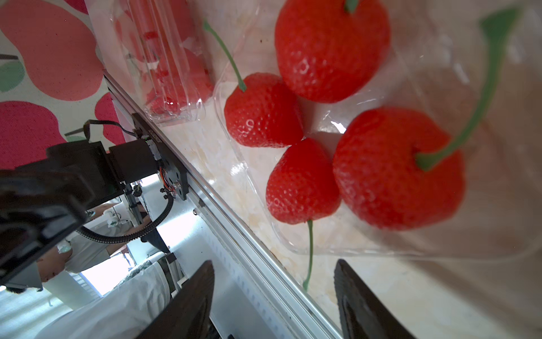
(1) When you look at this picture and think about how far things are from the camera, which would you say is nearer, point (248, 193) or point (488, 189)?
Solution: point (488, 189)
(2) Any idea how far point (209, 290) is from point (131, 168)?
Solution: 282 millimetres
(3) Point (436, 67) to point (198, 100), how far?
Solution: 151 millimetres
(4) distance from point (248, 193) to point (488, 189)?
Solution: 141 millimetres
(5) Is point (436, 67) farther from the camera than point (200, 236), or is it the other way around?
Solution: point (200, 236)
